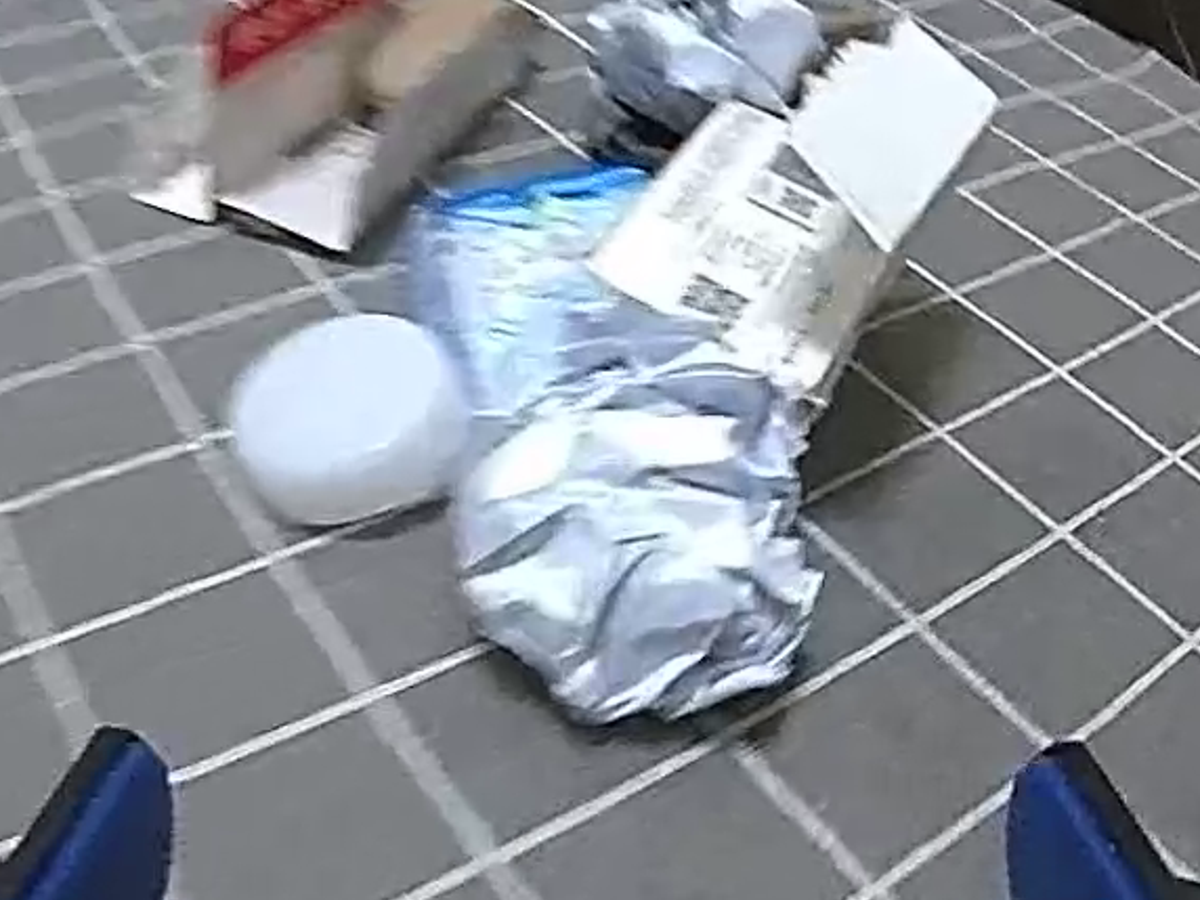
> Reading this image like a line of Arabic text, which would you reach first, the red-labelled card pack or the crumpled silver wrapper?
the crumpled silver wrapper
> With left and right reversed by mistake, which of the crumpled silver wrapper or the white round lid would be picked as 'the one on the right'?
the white round lid
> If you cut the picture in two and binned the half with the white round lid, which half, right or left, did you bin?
left
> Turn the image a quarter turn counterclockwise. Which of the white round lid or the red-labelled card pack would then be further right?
the white round lid
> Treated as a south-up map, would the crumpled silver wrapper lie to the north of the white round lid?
yes
